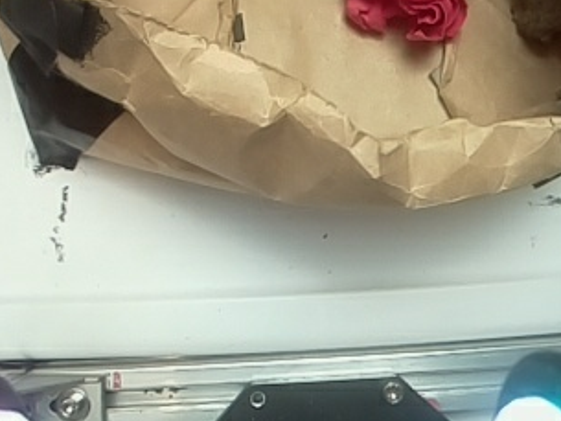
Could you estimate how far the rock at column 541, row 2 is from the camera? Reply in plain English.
The rock at column 541, row 2 appears at a camera distance of 27.6 centimetres.
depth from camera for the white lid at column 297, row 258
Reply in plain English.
The camera sees the white lid at column 297, row 258 at a depth of 29.4 centimetres.
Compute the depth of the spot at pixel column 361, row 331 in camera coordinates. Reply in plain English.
Seen from the camera, the spot at pixel column 361, row 331 lies at a depth of 29.2 centimetres.
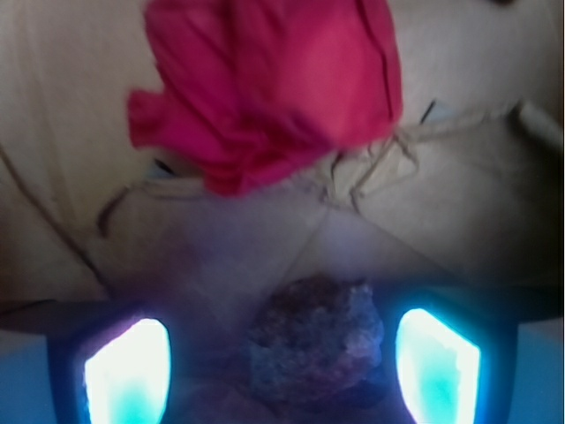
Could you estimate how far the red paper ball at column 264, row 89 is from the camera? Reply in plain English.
The red paper ball at column 264, row 89 appears at a camera distance of 4.2 centimetres.
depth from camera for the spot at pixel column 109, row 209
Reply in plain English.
The camera sees the spot at pixel column 109, row 209 at a depth of 8.5 centimetres.
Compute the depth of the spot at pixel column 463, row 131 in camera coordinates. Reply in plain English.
Seen from the camera, the spot at pixel column 463, row 131 lies at a depth of 7.5 centimetres.
